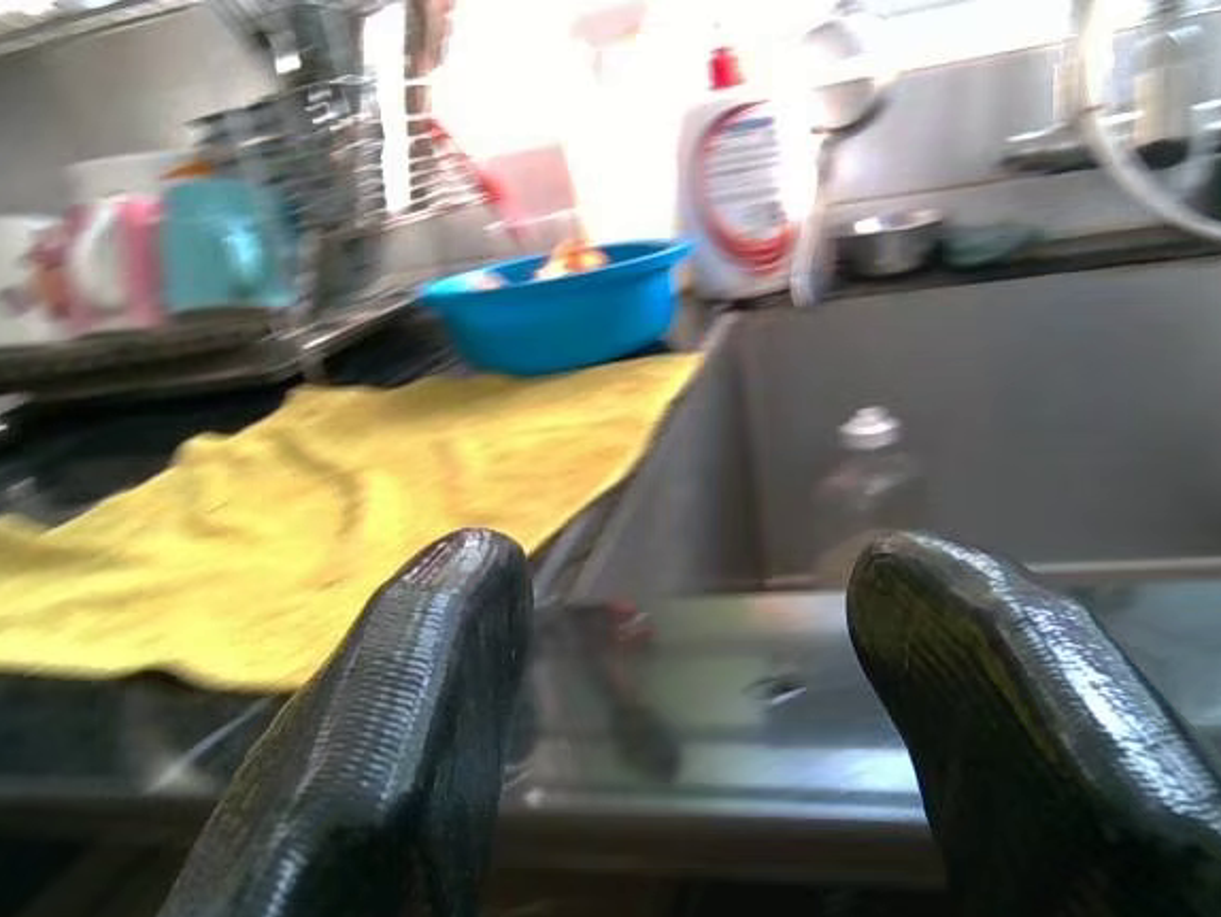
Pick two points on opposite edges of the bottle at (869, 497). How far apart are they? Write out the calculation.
Real size ≈ 6.5 cm
Endpoints: (815, 497), (922, 497)
Apparent size = 922 − 815 = 107 px
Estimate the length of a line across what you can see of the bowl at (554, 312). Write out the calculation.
Real size ≈ 12.8 cm
Endpoints: (446, 330), (673, 293)
Apparent size = √((673 − 446)² + (330 − 293)²) = 230 px
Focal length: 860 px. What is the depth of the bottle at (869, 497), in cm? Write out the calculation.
Depth = focal length × real size / apparent size = 860 × 6.5 / 107 = 52.2 cm
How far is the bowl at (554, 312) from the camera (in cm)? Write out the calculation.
Depth = focal length × real size / apparent size = 860 × 12.8 / 230 = 47.9 cm
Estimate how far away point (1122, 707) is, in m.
0.062
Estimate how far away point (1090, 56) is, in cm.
49.5
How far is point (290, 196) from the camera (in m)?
0.521
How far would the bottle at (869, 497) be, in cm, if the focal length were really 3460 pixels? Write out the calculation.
Depth = focal length × real size / apparent size = 3460 × 6.5 / 107 = 210.2 cm
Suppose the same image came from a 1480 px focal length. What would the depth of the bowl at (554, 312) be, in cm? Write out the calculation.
Depth = focal length × real size / apparent size = 1480 × 12.8 / 230 = 82.4 cm
